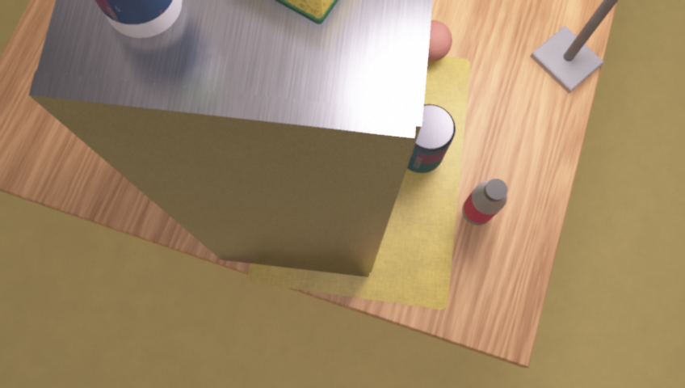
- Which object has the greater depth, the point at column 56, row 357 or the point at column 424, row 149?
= point at column 56, row 357
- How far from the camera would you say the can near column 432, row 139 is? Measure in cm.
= 87.6
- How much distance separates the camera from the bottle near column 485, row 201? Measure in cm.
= 86.2
